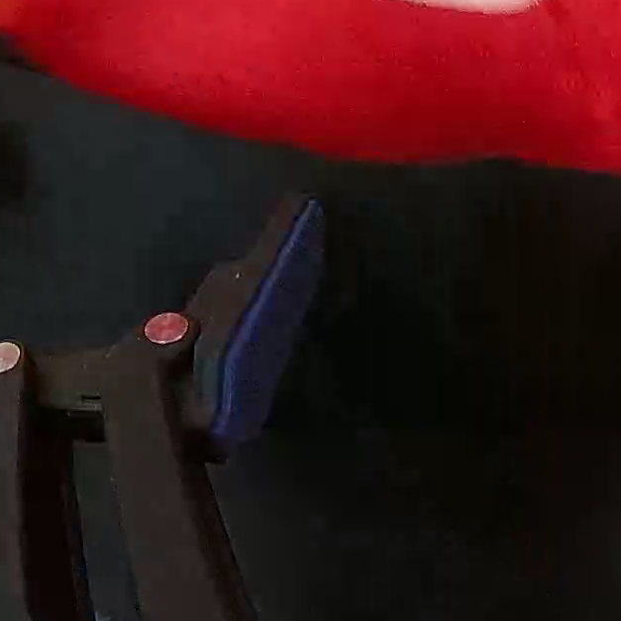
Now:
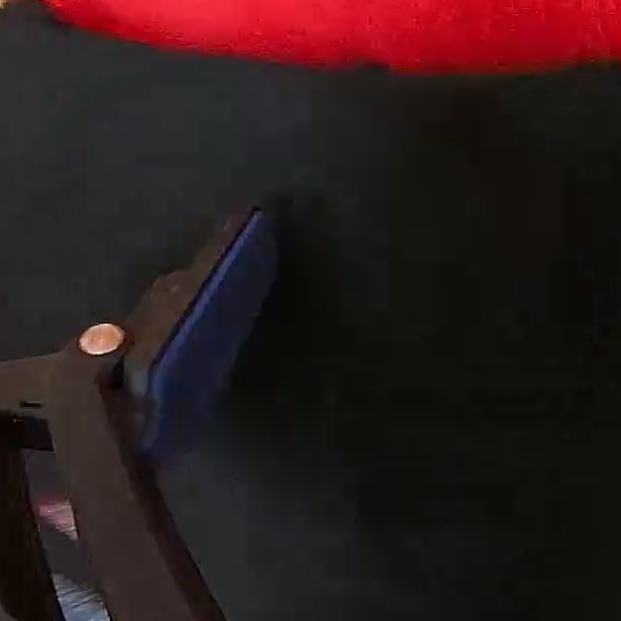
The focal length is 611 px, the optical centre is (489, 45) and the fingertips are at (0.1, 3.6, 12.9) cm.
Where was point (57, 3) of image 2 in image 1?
[21, 40]
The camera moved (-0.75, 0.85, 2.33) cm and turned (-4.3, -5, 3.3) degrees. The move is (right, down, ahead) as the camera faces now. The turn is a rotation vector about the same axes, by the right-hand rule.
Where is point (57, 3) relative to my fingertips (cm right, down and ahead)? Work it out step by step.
In image 1: (21, 40)
Lens distortion: too large to triangulate
Depth by eye ~ 25.3 cm
Right of the camera ~ -21.9 cm
Down from the camera ~ -2.1 cm
From the fingertips = (right, down, depth) - fingertips = (-21.9, -2.1, 25.3) - (0.1, 3.6, 12.9) = (-22.0, -5.7, 12.4) cm
Would the fingertips close on that exact spot? no
